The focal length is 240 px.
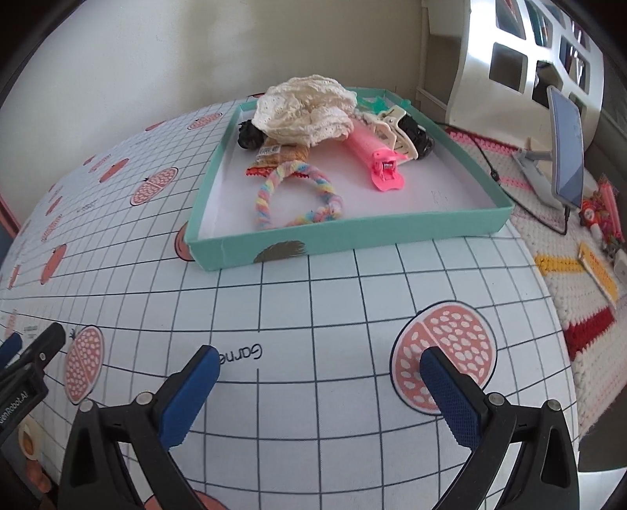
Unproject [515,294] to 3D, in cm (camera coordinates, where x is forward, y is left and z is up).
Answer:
(12.5, -14.2, -1.5)

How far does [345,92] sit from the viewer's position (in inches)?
7.06

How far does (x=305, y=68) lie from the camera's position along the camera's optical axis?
41.6 centimetres

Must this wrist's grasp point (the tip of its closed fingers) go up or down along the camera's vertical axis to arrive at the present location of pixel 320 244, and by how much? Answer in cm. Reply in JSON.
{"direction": "up", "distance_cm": 5.3}

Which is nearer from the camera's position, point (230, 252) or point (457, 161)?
point (230, 252)

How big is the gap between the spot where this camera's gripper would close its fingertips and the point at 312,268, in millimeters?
42

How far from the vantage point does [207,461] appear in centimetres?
8.2

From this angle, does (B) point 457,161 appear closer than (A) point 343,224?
No

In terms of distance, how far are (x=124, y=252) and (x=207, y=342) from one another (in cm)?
13.8

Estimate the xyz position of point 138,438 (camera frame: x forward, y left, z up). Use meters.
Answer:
(0.042, 0.049, -0.046)

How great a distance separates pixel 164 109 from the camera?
45.5 cm

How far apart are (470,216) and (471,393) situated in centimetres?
12.0

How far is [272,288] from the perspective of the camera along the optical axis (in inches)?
5.40

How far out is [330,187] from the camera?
0.561 ft

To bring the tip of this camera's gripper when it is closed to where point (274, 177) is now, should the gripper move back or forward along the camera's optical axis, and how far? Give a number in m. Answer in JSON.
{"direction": "forward", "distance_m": 0.044}

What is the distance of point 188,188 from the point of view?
215 millimetres

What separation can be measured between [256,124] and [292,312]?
0.161 meters

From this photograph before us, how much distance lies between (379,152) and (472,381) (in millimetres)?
172

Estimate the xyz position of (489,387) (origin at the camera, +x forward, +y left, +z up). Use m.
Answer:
(0.094, -0.096, -0.062)

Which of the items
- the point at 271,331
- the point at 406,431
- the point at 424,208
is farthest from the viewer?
the point at 424,208

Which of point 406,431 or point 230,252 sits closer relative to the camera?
point 406,431

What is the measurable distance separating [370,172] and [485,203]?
104 millimetres

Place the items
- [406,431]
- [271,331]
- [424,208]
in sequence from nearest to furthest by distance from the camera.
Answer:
[406,431]
[271,331]
[424,208]

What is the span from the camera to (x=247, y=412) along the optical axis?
98 mm

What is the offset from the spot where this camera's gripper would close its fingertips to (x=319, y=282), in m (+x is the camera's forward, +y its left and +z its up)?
(0.009, -0.003, 0.031)

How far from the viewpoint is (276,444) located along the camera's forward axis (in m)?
0.088

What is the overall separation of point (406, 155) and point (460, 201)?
0.067 metres
